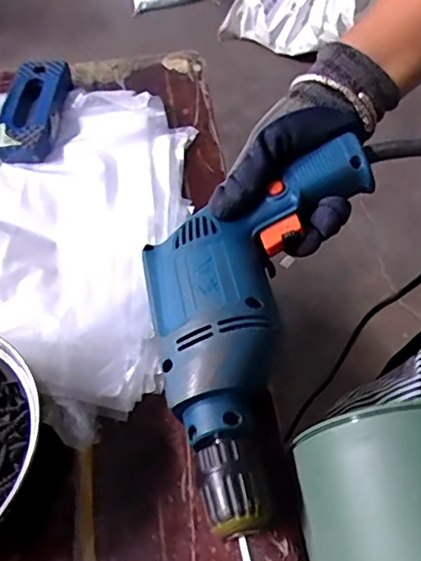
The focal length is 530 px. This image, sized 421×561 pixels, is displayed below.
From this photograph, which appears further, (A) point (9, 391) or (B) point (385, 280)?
(B) point (385, 280)

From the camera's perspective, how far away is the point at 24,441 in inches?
12.76

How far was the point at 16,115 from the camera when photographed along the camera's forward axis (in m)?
0.531

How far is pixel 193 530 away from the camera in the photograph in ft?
1.038

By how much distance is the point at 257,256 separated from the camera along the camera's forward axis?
1.197ft

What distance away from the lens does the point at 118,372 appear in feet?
1.216

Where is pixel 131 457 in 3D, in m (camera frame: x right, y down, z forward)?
(-0.052, 0.116, 0.349)

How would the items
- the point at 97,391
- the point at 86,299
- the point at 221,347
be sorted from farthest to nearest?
1. the point at 86,299
2. the point at 97,391
3. the point at 221,347

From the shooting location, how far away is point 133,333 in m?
0.385

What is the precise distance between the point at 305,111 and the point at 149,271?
15.6cm

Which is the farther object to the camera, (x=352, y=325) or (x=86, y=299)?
(x=352, y=325)

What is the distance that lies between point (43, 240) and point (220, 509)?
26.6cm

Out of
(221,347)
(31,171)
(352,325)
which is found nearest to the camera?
(221,347)

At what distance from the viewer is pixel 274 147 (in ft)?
1.211

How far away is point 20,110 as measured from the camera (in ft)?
1.771

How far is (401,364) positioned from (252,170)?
28.1 centimetres

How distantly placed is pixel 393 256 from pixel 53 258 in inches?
39.79

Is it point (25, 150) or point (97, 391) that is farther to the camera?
point (25, 150)

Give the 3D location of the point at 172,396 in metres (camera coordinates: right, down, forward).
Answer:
(-0.022, 0.069, 0.316)

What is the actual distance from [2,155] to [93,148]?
83 mm

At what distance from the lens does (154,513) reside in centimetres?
32.6

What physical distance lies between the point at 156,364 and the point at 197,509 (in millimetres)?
103

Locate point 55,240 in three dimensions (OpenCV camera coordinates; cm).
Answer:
(-12.8, -3.3, 45.1)
